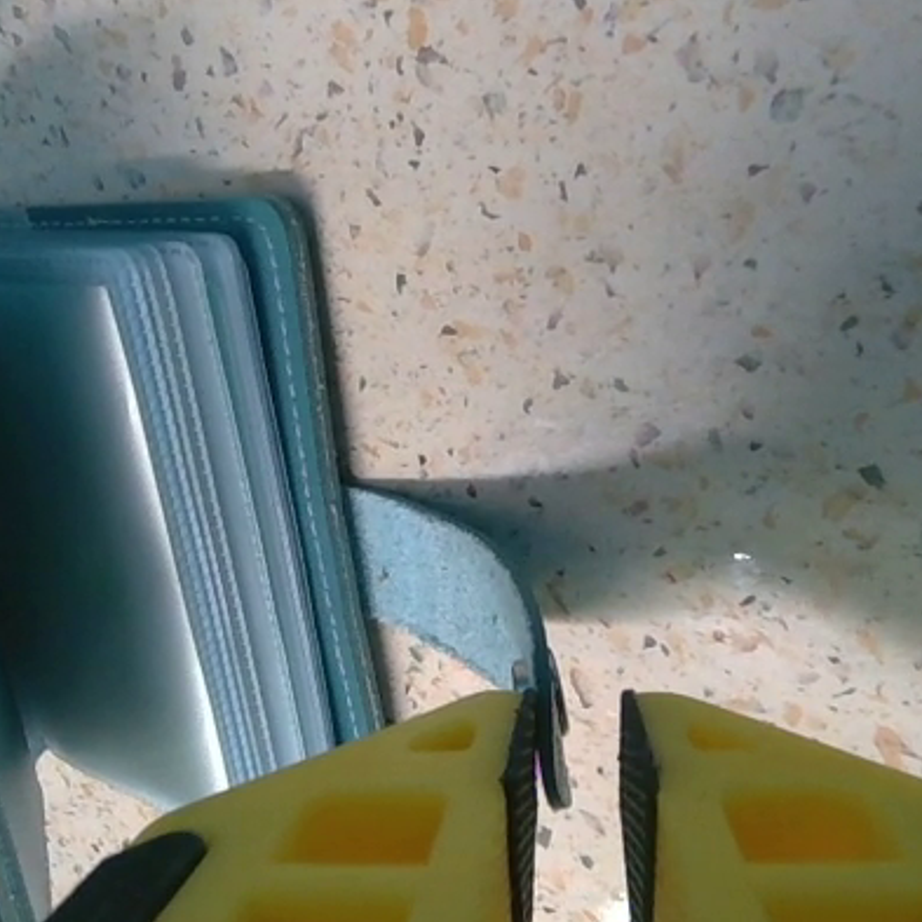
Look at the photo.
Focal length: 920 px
What depth does the camera see the strap near <446, 573> at? Reply in plain English. -> I'd estimate 0.126 metres.
Identify whether the strap near <446, 573> is left or right of the gripper in the image. Reply in plain English. -> Confirmed: left.
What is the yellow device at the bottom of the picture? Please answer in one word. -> Gripper
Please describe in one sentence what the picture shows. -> A yellow gripper with dark ridged pads is positioned at the strap of an open teal card holder with clear plastic sleeves, which rests on a speckled surface.
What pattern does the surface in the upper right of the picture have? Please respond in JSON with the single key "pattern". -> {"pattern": "speckled"}
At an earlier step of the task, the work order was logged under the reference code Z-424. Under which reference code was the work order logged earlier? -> The work order was logged under the reference code Z-424.
